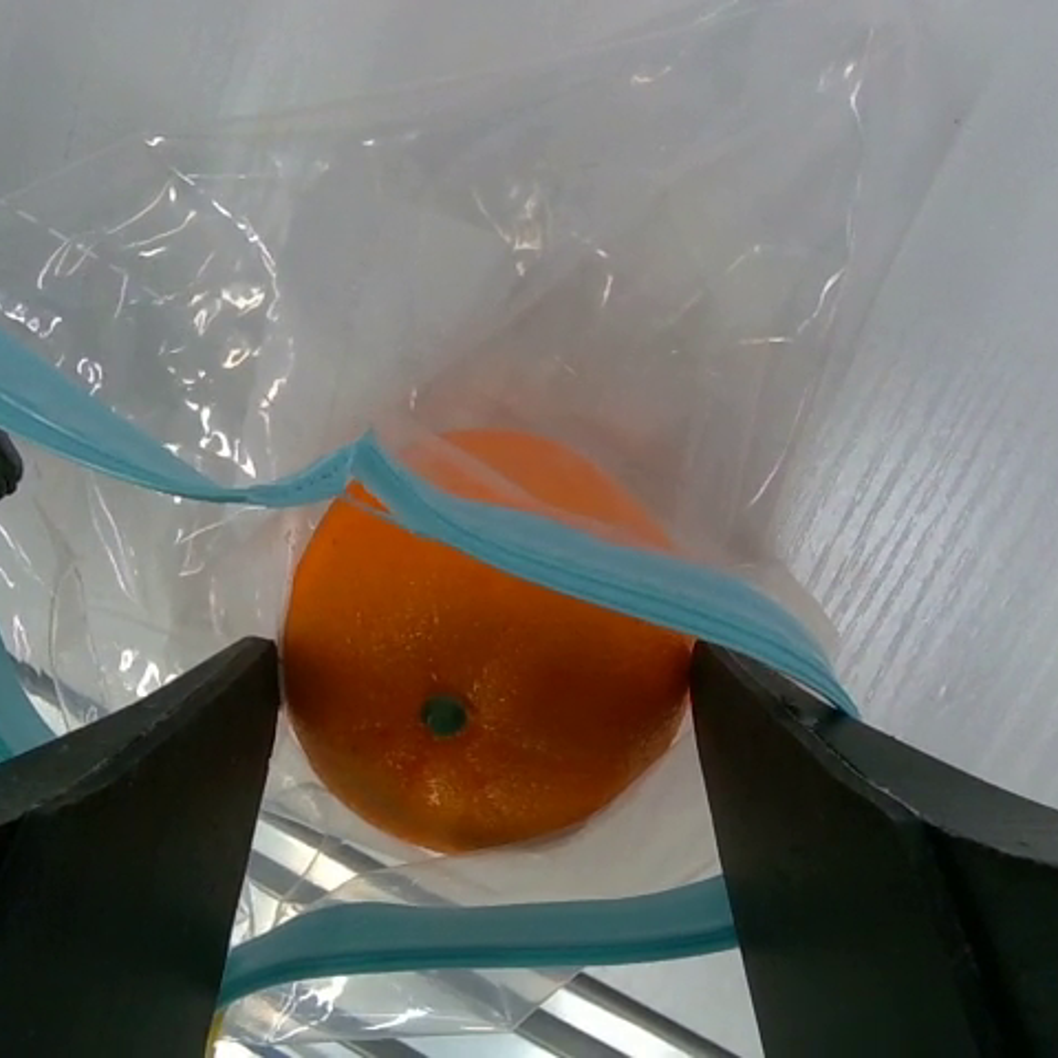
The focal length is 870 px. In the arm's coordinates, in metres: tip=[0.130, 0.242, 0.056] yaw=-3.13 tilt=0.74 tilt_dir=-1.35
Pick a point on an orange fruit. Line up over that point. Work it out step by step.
Orange fruit: at (472, 662)
Going straight down, the gripper lands at: (483, 653)
Gap right in the image ~ 0.001 m
Gap up in the image ~ 0.003 m
Image right, in the arm's axes = (cos(yaw), sin(yaw)) = (cos(-3.13), sin(-3.13)) = (-1.000, -0.012)
Image up, in the arm's axes = (-sin(yaw), cos(yaw)) = (0.012, -1.000)
Move = gap right * image right + gap up * image up = 0.001 * (-1.000, -0.012) + 0.003 * (0.012, -1.000) = (-0.001, -0.003) m
New position = tip + move = (0.130, 0.242) + (-0.001, -0.003) = (0.129, 0.239) m
Length of the move = sqrt((-0.001)**2 + (-0.003)**2) = 0.003 m
Already lined up (within 0.02 m)? 0.003 < 0.02, so yes
